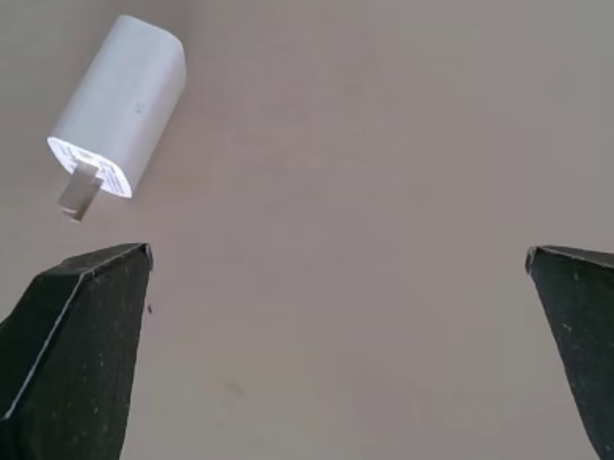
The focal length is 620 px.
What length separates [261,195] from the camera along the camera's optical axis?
227 millimetres

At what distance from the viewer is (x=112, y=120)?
0.192 metres

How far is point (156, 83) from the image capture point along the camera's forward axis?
7.92 inches

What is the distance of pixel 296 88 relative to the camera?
0.243 metres

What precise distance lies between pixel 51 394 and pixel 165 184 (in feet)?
0.530

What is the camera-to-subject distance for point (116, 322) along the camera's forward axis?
0.087 metres

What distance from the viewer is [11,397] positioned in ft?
0.198

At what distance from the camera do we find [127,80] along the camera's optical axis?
19.6 cm

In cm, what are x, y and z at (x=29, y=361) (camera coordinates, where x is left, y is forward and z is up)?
(2.9, 6.4, -1.4)

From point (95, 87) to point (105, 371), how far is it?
13.5 centimetres

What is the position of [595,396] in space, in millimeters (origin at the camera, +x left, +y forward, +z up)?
(-40, 87, -23)

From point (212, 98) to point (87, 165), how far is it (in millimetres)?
59

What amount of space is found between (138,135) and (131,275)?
0.111 m

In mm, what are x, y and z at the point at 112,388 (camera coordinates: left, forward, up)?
(26, 84, -21)

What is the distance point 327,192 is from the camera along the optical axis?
0.767 feet

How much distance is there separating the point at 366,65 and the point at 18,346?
0.697 feet

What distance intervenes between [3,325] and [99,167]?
0.437ft

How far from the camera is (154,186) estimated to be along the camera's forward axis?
0.721 feet
